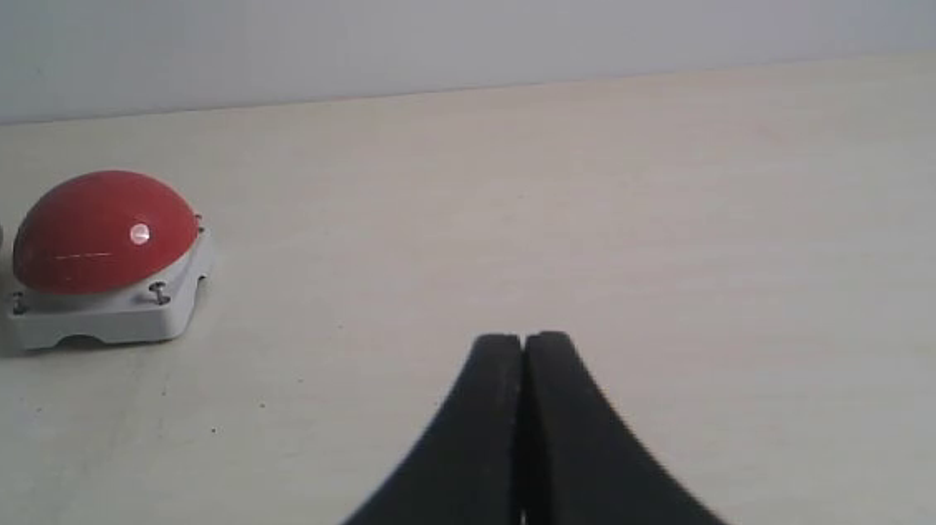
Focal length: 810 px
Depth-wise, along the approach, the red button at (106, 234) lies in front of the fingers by 28.1 centimetres.
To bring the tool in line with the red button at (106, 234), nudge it left.
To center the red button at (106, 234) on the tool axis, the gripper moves 20.5 centimetres to the left and 10.4 centimetres down.
